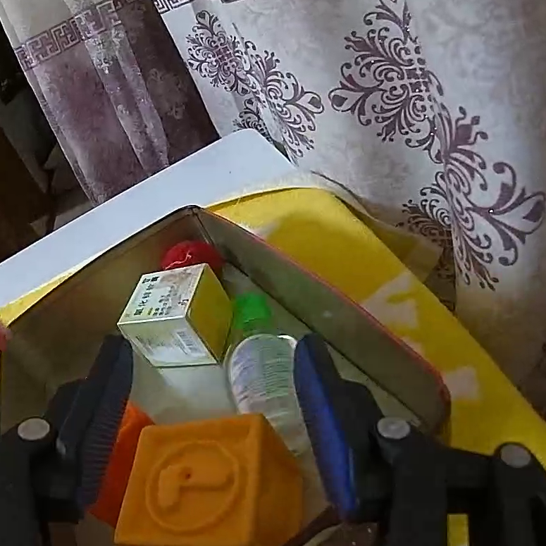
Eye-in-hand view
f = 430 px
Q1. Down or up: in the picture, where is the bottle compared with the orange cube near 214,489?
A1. up

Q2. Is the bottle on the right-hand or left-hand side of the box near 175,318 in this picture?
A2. right

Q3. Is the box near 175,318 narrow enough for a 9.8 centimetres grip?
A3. yes

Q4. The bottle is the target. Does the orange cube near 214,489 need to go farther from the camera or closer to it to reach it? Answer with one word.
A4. farther

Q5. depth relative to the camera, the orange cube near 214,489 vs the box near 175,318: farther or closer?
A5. closer

